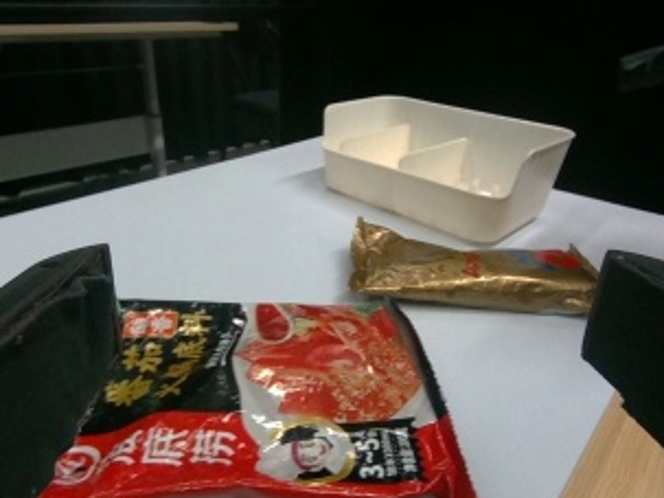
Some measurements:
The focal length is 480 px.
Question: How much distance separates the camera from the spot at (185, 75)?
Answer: 237.8 centimeters

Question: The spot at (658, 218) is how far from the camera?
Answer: 53.4 centimeters

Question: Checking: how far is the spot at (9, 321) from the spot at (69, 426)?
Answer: 2.0 centimeters

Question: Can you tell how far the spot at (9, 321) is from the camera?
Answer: 5.6 centimeters

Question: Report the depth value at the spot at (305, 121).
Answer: 164.5 centimeters

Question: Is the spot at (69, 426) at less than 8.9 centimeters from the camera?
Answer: Yes

